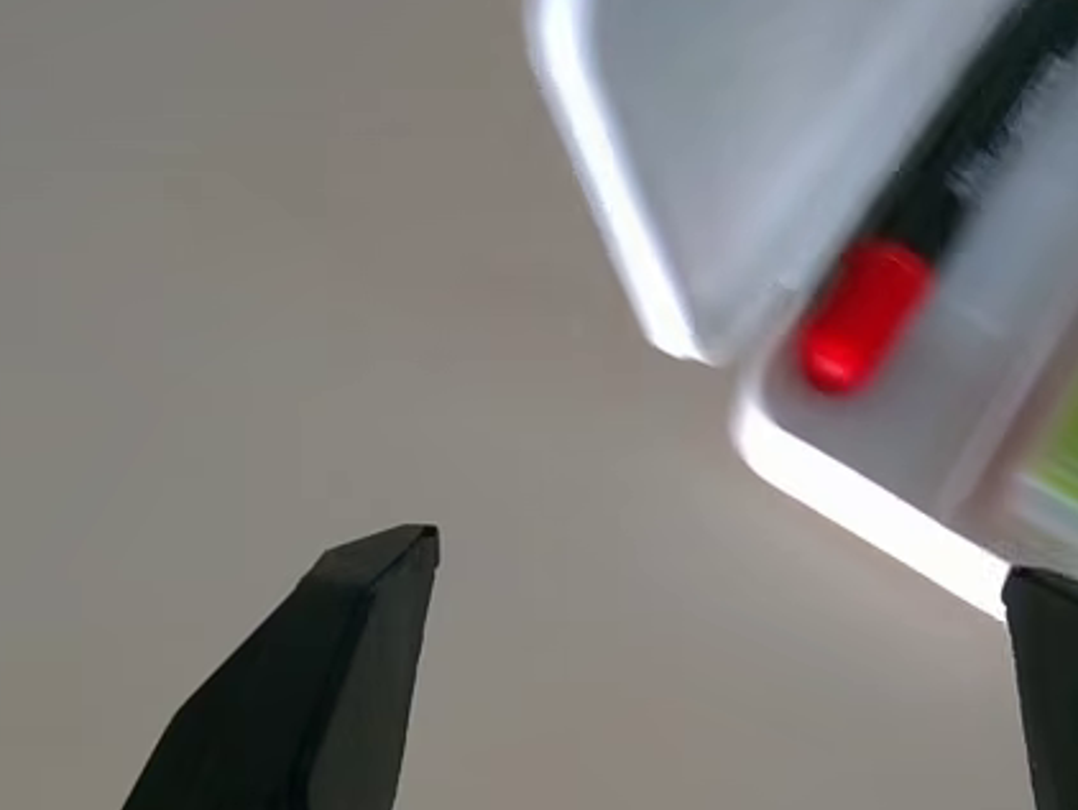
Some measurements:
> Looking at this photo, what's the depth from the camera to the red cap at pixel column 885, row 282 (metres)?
0.207 m
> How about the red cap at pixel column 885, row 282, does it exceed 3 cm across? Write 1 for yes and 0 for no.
0
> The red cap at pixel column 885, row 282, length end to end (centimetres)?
3.4 cm
